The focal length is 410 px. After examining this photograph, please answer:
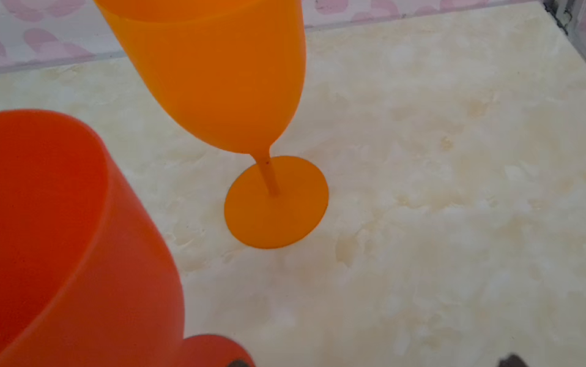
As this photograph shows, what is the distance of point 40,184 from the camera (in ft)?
0.482

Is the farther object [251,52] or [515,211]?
[515,211]

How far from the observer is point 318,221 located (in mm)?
290

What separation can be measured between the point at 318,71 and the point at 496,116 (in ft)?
0.545

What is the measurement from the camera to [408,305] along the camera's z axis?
0.244 metres

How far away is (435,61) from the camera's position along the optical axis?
0.364 meters

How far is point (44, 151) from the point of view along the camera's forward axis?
13.9 cm

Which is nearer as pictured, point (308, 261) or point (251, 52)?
point (251, 52)

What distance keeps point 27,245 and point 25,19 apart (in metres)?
0.397

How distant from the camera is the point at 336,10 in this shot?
44.5 centimetres

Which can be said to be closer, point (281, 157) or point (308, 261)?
point (308, 261)

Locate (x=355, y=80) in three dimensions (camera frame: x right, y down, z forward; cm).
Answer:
(5.8, -8.8, 36.8)

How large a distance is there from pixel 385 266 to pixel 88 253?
0.194 metres

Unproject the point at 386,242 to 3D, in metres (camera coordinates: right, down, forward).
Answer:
(0.063, 0.037, 0.271)

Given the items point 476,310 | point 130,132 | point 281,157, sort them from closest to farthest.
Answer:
point 476,310 → point 281,157 → point 130,132

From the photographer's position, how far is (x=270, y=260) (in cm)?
28.2

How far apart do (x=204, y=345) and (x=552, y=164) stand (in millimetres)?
260

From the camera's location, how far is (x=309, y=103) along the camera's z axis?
36.1 cm

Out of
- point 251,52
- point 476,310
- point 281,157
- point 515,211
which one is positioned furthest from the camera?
point 281,157

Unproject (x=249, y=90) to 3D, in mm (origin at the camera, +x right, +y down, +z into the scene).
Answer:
(-17, -38, 181)

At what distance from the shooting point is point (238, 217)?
304mm

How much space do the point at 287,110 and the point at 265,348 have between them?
12.9 centimetres

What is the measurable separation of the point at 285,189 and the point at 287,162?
26 millimetres
